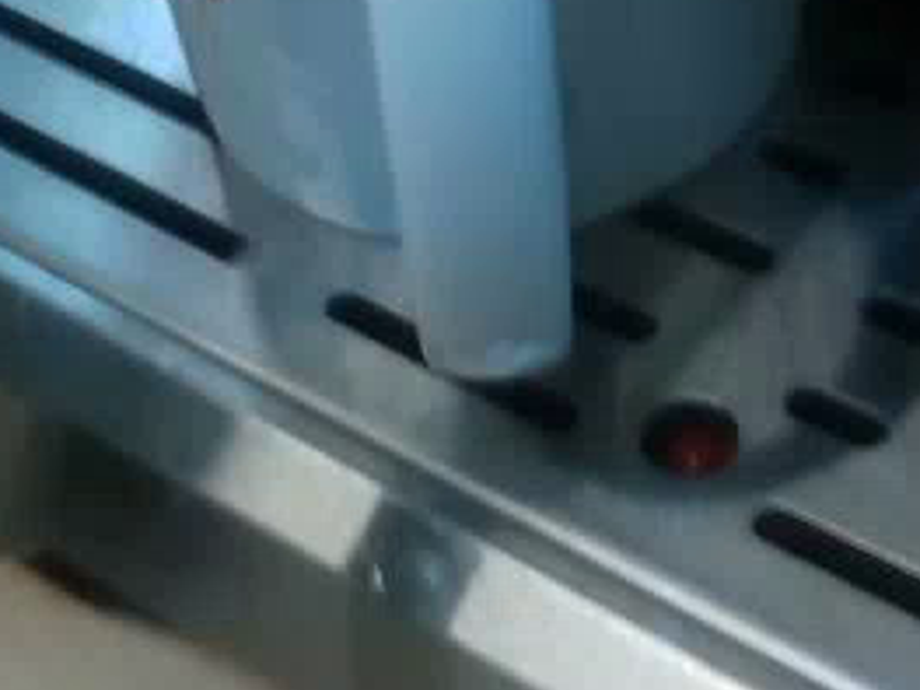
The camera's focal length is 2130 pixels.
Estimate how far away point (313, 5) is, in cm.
23.0
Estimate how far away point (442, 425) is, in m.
0.244
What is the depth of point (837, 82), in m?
0.263
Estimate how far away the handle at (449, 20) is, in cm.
19.0
